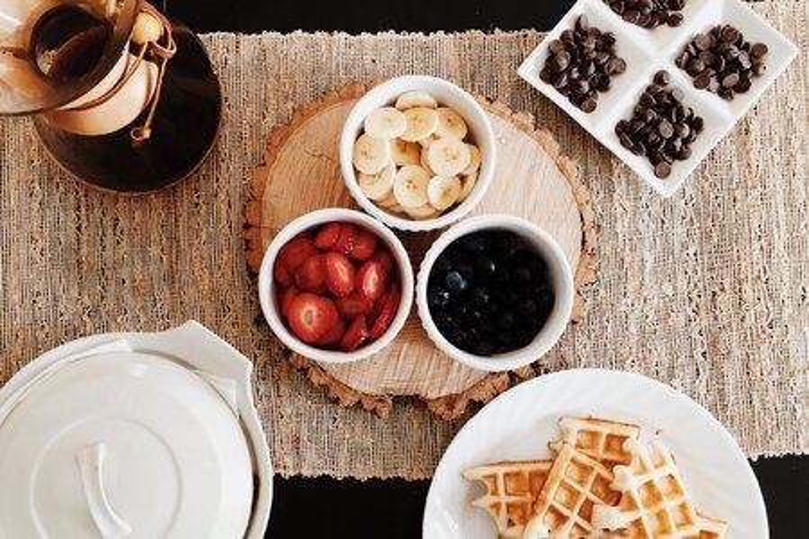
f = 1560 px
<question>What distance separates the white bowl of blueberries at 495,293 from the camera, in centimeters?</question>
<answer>100.9 centimeters</answer>
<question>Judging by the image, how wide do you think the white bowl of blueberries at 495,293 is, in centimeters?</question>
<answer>9.9 centimeters</answer>
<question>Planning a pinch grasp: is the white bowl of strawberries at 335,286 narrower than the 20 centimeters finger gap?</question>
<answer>Yep</answer>
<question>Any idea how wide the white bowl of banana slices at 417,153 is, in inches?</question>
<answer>3.9 inches</answer>
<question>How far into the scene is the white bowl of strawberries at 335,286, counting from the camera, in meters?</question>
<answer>0.985 meters</answer>
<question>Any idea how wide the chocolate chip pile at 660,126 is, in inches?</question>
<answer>2.3 inches</answer>
